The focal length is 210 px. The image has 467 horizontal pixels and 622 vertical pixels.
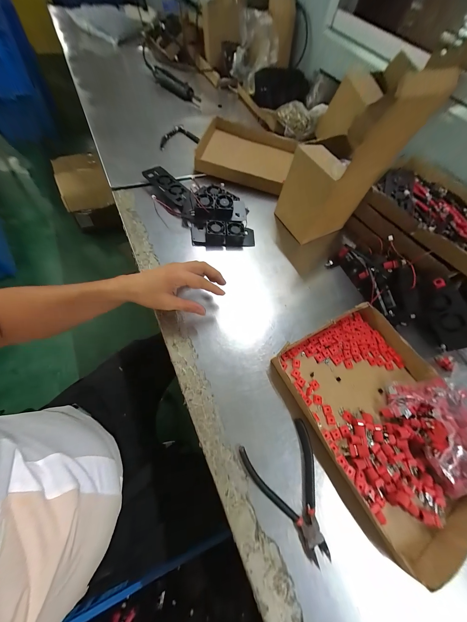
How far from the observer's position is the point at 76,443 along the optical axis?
33.5cm

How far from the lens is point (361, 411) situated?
1.108ft

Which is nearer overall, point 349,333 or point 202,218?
point 349,333

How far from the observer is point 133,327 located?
1.069m

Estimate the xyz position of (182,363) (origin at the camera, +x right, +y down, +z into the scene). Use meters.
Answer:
(-0.082, 0.084, 0.340)

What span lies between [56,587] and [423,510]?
45.6cm

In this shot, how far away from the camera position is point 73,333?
1.006 metres

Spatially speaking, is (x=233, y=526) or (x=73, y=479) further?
(x=73, y=479)

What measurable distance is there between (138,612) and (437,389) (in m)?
0.930

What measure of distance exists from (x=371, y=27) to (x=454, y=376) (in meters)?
1.160

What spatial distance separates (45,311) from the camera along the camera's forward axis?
0.320 meters

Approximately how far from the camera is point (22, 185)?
4.775 feet

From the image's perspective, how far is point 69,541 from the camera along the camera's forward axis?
0.251 metres

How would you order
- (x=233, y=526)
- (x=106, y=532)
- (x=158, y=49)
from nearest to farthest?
1. (x=233, y=526)
2. (x=106, y=532)
3. (x=158, y=49)

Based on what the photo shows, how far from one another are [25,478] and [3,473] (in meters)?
0.030

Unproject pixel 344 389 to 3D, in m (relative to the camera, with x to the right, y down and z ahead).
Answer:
(0.185, 0.131, 0.353)

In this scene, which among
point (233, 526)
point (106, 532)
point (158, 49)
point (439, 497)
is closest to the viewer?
point (233, 526)

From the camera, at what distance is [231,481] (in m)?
0.280

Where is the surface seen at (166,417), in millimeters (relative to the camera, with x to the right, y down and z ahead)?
(-175, 276, 547)

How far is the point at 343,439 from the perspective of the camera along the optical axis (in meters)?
0.316

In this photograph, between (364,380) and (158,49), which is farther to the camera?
(158,49)

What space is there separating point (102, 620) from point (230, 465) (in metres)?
0.815

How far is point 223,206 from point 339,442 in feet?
1.593
